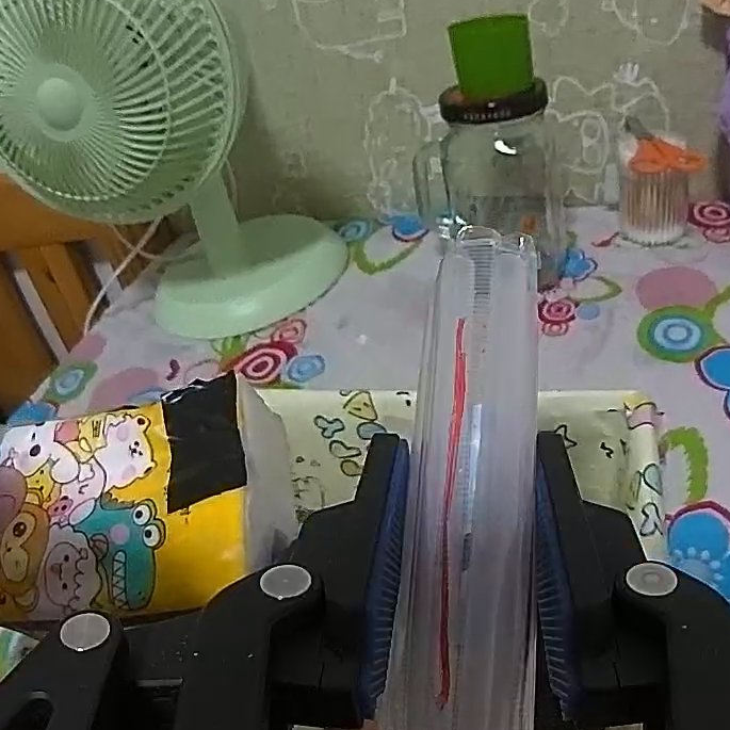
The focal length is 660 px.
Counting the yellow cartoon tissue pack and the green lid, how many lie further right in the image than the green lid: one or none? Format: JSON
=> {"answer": "none"}
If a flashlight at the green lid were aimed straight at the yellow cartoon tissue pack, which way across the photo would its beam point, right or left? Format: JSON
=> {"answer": "left"}
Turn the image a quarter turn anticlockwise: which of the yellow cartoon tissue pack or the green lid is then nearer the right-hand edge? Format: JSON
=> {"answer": "the yellow cartoon tissue pack"}
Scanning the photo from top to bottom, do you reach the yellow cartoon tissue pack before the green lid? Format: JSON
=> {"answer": "no"}
